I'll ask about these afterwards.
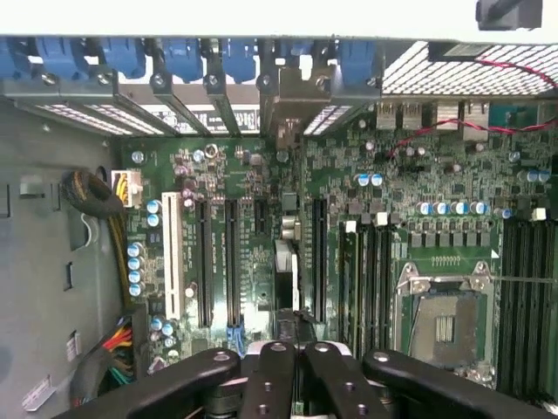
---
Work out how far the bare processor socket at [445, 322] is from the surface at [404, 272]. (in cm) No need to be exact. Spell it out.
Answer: five centimetres
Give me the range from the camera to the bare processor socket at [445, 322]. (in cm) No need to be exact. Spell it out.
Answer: twenty-six centimetres
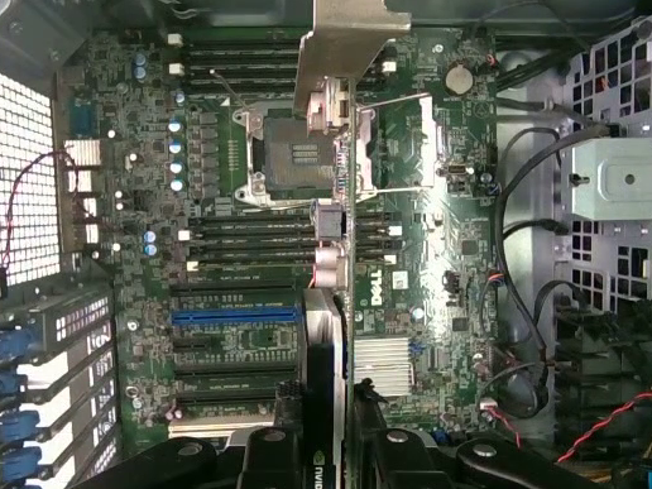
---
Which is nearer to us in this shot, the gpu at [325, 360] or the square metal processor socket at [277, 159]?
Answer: the gpu
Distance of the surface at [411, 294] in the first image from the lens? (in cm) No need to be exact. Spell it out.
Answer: twenty-five centimetres
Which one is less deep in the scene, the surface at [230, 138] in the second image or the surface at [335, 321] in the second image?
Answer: the surface at [335, 321] in the second image
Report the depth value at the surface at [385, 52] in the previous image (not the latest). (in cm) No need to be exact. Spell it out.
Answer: fourteen centimetres
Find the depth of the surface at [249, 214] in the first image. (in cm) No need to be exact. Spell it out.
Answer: twenty-four centimetres
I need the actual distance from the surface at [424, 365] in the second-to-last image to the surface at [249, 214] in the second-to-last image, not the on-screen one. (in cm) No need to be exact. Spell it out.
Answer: seventeen centimetres
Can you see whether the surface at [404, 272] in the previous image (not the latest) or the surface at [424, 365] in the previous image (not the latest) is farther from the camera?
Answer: the surface at [404, 272] in the previous image (not the latest)
